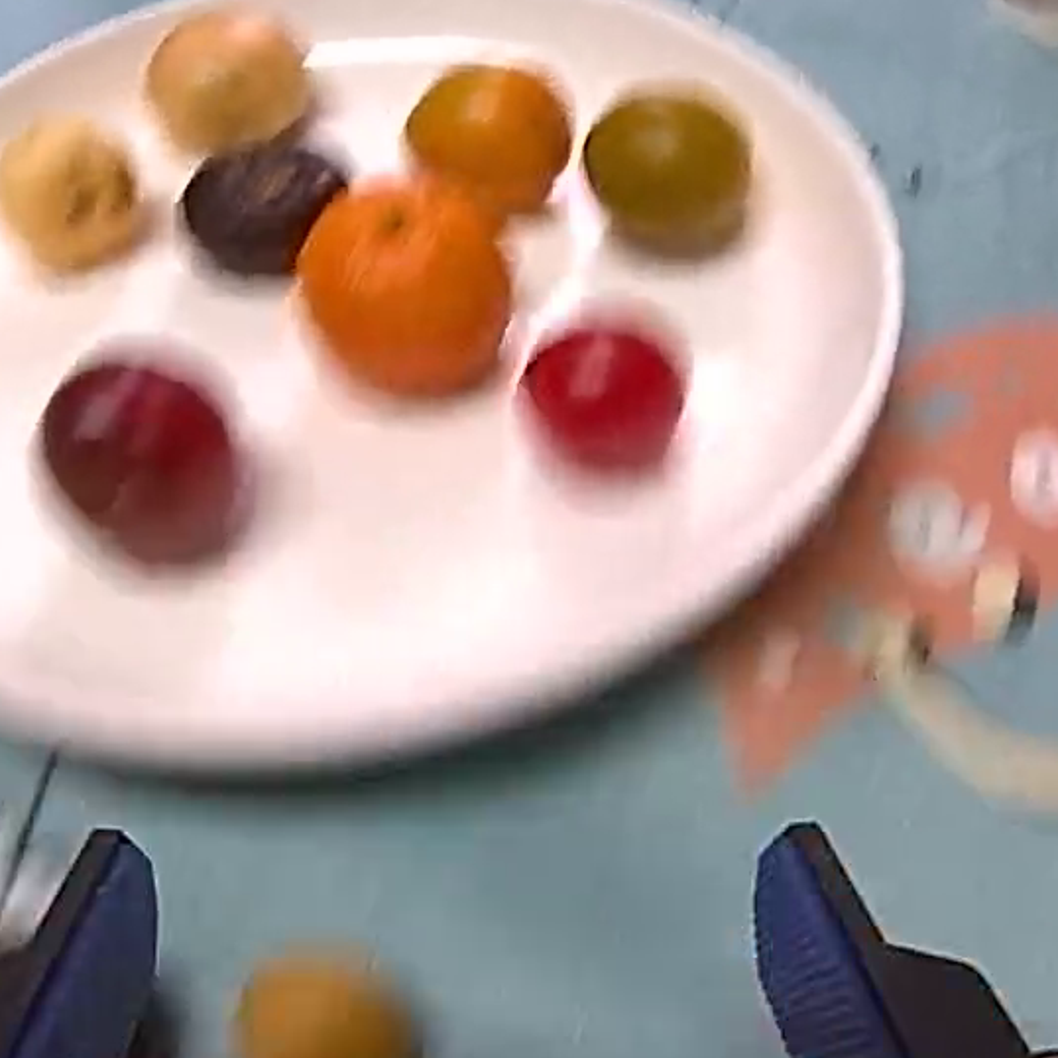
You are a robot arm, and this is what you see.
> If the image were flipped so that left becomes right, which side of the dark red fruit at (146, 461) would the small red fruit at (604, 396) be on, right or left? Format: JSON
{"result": "left"}
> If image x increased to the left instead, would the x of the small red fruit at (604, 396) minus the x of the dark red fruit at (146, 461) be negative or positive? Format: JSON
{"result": "negative"}
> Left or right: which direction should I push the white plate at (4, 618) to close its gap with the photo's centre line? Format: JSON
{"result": "right"}
